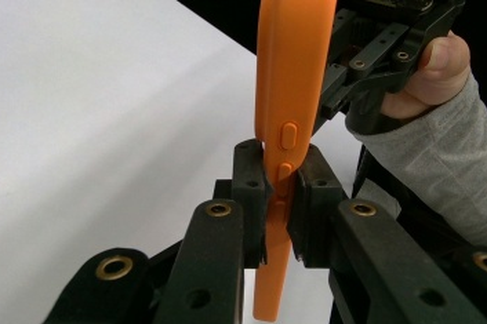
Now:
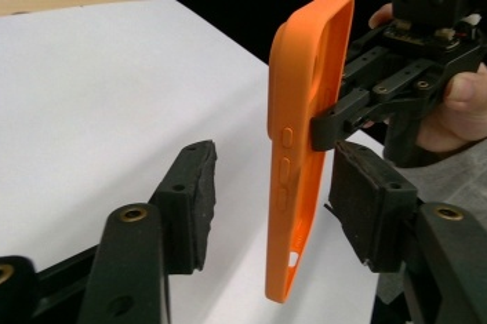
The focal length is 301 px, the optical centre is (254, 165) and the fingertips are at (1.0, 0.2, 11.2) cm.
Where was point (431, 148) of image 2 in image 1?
[394, 114]
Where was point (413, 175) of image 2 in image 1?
[376, 142]
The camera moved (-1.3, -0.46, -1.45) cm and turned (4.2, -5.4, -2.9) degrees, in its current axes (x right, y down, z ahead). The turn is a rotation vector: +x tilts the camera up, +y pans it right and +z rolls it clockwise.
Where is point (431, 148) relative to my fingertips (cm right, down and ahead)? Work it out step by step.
In image 1: (394, 114)
Lens distortion: small
Corrected for the turn = (394, 114) rotated by (-4.2, 5.4, 2.9) degrees = (431, 143)
Shift in y = 143 - 148 = -5 px, too small to triangulate
Depth by eye ≈ 26.4 cm
Right of the camera = (x - centre x) * depth / focal length = (431 - 254) * 26.4 / 301 = 15.5 cm
Down from the camera = (y - centre y) * depth / focal length = (148 - 165) * 26.4 / 301 = -1.5 cm
From the fingertips = (right, down, depth) - fingertips = (15.5, -1.5, 26.4) - (1.0, 0.2, 11.2) = (14.5, -1.7, 15.2) cm
Would the fingertips close on that exact spot? no
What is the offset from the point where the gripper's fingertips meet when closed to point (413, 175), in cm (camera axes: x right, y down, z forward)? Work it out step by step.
In image 1: (376, 142)
Lens distortion: small
Corrected for the turn = (376, 142) rotated by (-4.2, 5.4, 2.9) degrees = (411, 171)
Shift in y = 171 - 175 = -4 px, too small to triangulate
Depth by eye ≈ 28.8 cm
Right of the camera = (x - centre x) * depth / focal length = (413 - 254) * 28.8 / 301 = 15.2 cm
Down from the camera = (y - centre y) * depth / focal length = (175 - 165) * 28.8 / 301 = 1.0 cm
From the fingertips = (right, down, depth) - fingertips = (15.2, 1.0, 28.8) - (1.0, 0.2, 11.2) = (14.2, 0.8, 17.6) cm
Would the fingertips close on that exact spot? no
